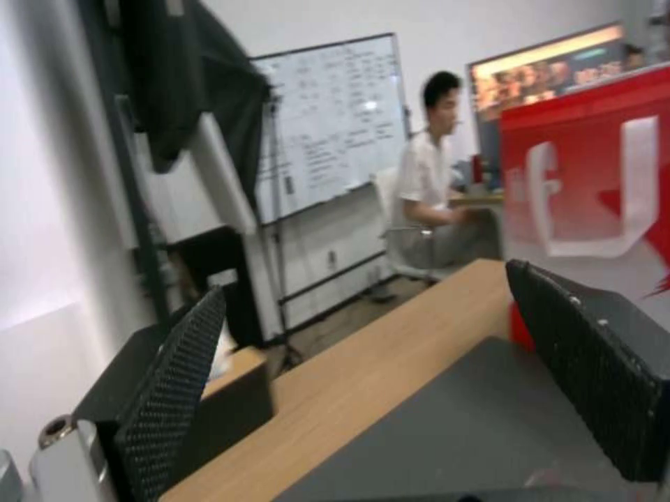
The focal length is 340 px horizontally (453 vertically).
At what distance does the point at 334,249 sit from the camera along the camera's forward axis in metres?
3.017

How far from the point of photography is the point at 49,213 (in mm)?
488

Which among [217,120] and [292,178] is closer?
[217,120]

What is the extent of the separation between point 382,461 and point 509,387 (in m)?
0.206

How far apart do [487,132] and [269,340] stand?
1.998 meters

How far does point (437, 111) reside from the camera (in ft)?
6.229

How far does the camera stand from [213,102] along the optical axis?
1.097m

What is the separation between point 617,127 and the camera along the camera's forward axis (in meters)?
0.343

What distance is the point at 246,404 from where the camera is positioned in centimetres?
55.0

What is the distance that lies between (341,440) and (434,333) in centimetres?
27.6

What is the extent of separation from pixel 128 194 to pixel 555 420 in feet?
2.503

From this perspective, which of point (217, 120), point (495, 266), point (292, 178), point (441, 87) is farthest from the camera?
point (292, 178)

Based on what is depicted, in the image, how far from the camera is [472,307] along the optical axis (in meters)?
0.728

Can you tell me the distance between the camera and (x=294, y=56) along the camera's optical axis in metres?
2.492

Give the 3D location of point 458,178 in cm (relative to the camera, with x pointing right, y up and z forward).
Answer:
(77.9, 35.4, 212.6)

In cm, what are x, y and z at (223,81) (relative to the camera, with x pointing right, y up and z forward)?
(-37.3, 43.7, 113.9)

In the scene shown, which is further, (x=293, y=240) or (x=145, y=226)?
(x=293, y=240)

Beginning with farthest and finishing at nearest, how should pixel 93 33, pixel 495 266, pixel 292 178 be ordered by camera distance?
pixel 292 178 > pixel 495 266 > pixel 93 33

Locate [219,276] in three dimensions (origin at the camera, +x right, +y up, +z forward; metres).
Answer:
(-0.854, -0.125, 2.518)

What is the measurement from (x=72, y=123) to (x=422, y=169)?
163.7cm

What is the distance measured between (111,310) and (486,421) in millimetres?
633

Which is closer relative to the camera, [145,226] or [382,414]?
[382,414]

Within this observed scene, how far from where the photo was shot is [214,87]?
43.49 inches
